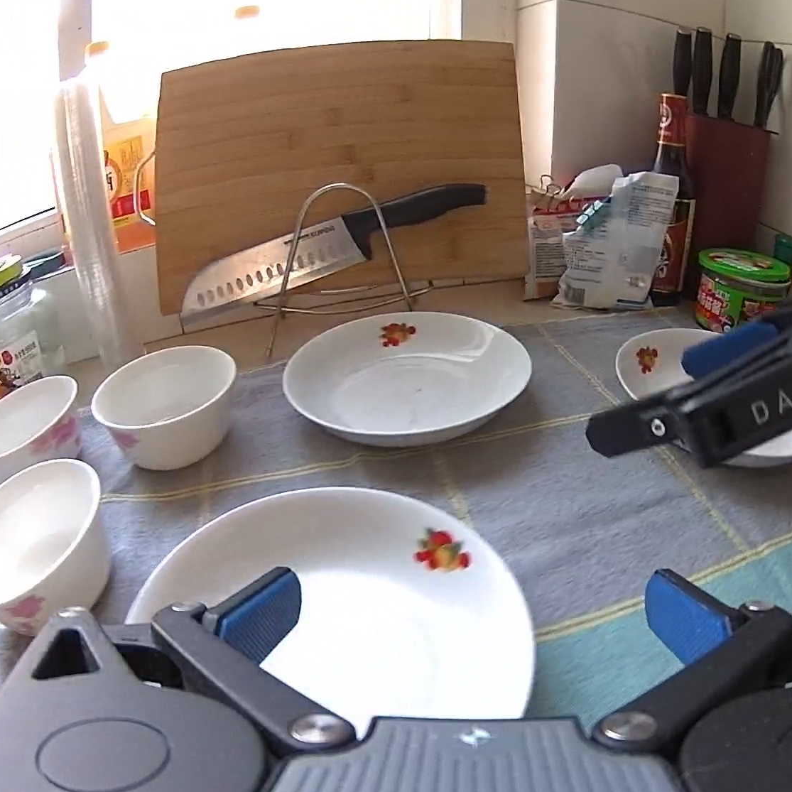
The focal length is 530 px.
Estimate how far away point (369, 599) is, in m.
0.254
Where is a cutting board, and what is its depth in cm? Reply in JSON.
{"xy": [395, 118], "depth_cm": 42.4}
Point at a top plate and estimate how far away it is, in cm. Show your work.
Pixel: (395, 378)
Edges: (282, 385), (530, 373)
Size in pixels = √((530 − 282)² + (385 − 373)²) = 248 px
Physical size ≈ 17.8 cm
Distance = focal length × physical size ÷ size in pixels = 530 × 17.8 ÷ 248 = 38.0 cm
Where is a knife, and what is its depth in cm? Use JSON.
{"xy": [336, 243], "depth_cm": 43.7}
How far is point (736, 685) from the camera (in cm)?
7.0
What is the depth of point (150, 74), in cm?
37.2
